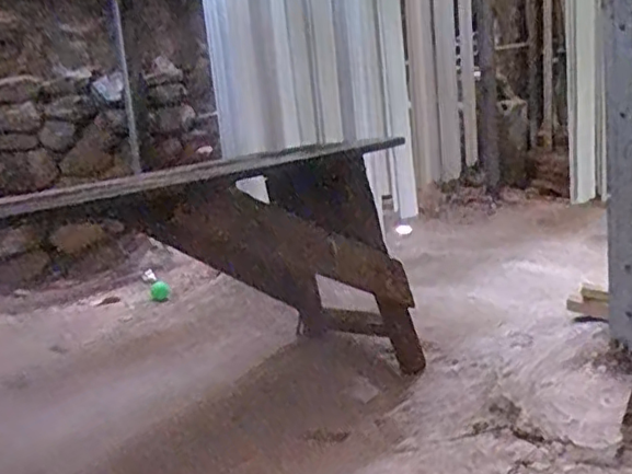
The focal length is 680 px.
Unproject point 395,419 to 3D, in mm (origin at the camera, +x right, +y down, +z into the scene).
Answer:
(170, 388, 1440)

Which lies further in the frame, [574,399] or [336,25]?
[336,25]

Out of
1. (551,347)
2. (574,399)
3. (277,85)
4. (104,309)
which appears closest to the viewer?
(574,399)

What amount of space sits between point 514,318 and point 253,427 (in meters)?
0.744

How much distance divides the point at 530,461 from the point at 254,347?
906mm

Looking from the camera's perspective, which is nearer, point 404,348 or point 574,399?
point 574,399

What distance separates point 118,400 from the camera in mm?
1698

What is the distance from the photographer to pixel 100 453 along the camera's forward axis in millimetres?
1472

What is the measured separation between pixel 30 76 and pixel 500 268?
1.761 metres

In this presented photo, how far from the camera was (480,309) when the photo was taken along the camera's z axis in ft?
6.063

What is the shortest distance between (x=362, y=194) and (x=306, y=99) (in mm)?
913

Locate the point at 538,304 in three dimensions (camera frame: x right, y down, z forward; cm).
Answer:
(68.8, 21.0, 208.1)

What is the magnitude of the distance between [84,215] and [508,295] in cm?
144.2

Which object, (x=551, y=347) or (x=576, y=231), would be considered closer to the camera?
(x=551, y=347)

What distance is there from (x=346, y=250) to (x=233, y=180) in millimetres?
405

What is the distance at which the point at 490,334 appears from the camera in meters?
1.737

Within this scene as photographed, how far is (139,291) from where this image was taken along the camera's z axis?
252.7cm

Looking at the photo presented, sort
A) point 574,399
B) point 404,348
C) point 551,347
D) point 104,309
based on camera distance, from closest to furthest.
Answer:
1. point 574,399
2. point 551,347
3. point 404,348
4. point 104,309

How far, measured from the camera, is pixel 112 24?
2531 mm

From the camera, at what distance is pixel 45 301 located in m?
2.694

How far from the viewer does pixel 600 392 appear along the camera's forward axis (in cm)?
128.1

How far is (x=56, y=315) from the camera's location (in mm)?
2342

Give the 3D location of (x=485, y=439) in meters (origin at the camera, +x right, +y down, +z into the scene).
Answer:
(0.322, 0.384, 1.281)
